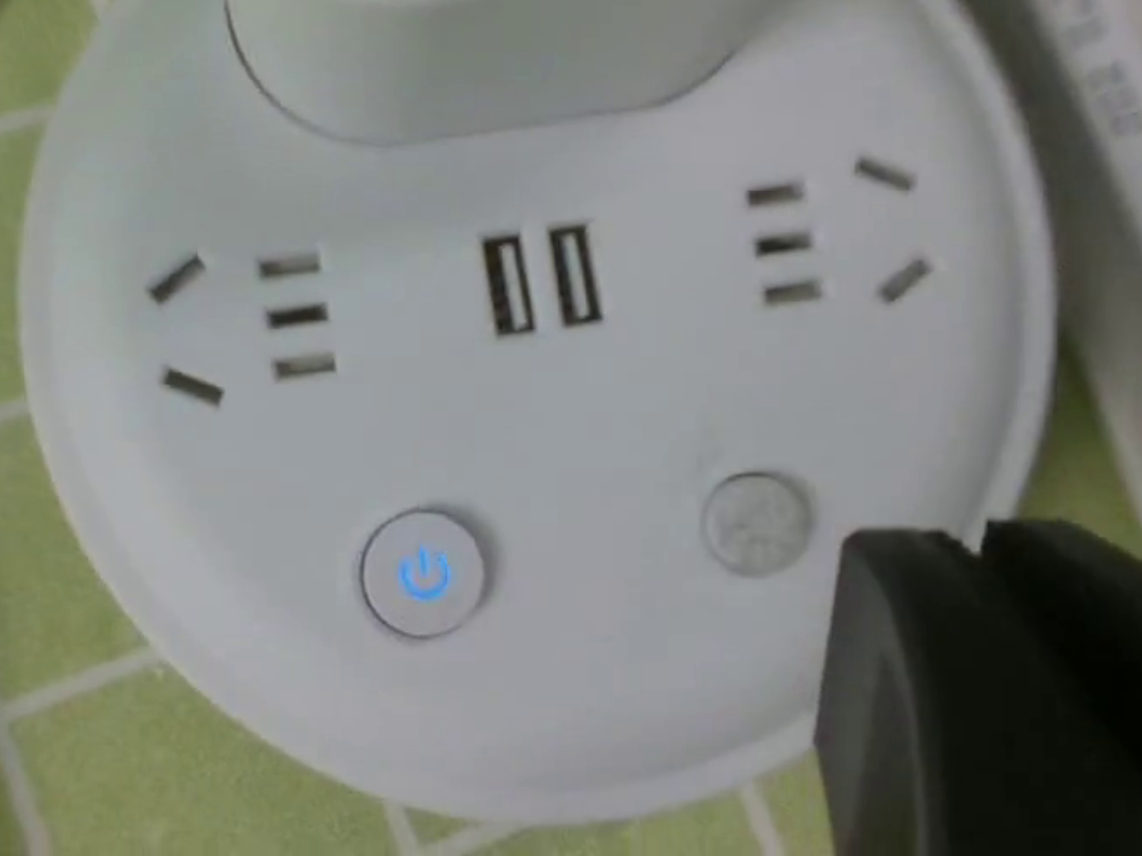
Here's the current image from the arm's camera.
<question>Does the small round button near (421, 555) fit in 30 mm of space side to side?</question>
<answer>yes</answer>
